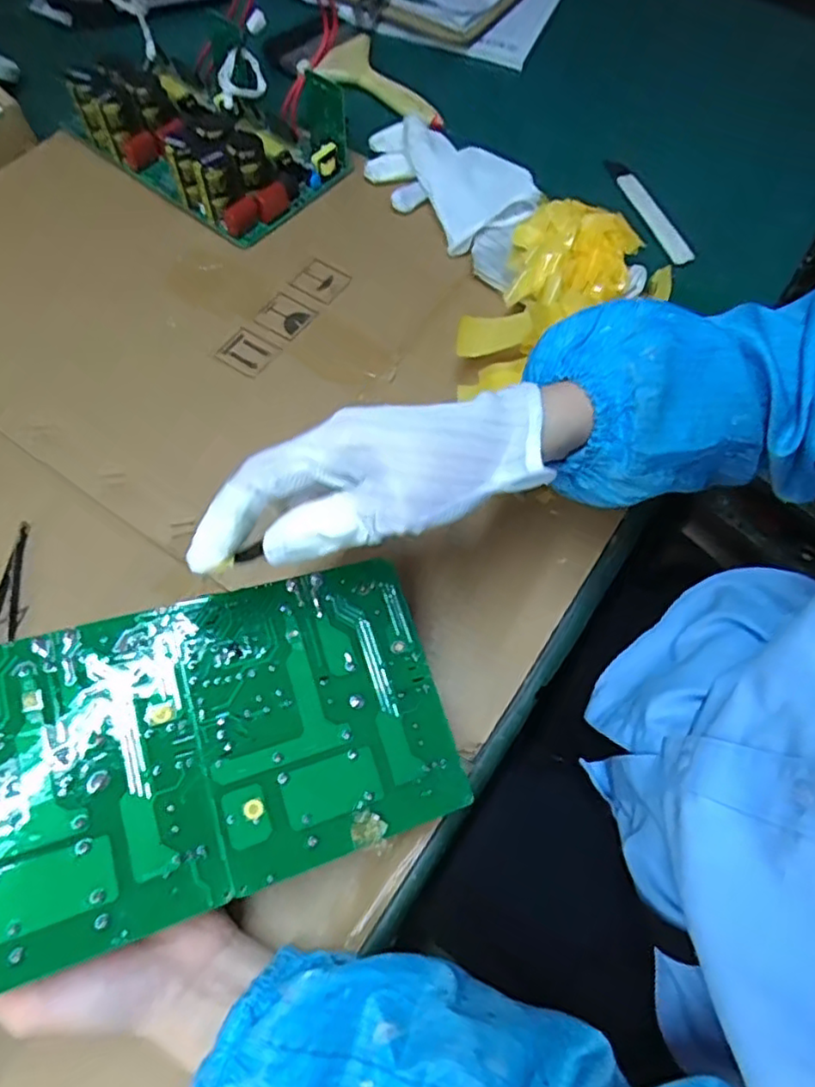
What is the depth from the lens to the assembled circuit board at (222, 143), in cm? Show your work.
Opposite edges: (66, 128), (347, 155)
Physical size parallel to the image plane: about 24.5 cm
Apparent size = sqrt((347 - 66)^2 + (155 - 128)^2) = 282 px
Focal length: about 650 px
Depth = focal length * physical size / apparent size = 650 * 24.5 / 282 = 56.5 cm
